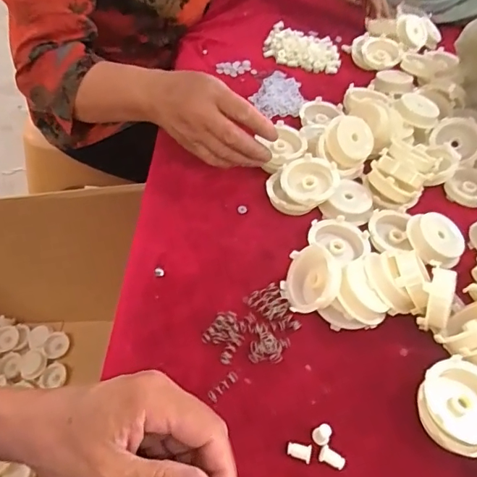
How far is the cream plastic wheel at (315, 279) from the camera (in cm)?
41.5
